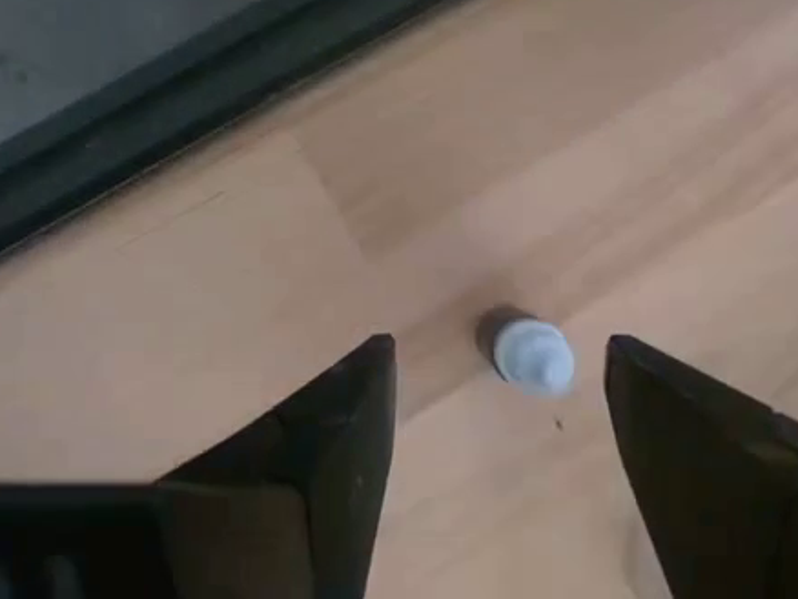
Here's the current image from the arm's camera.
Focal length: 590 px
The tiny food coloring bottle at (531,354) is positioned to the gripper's right.
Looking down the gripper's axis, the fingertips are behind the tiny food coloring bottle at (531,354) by 3.8 centimetres.
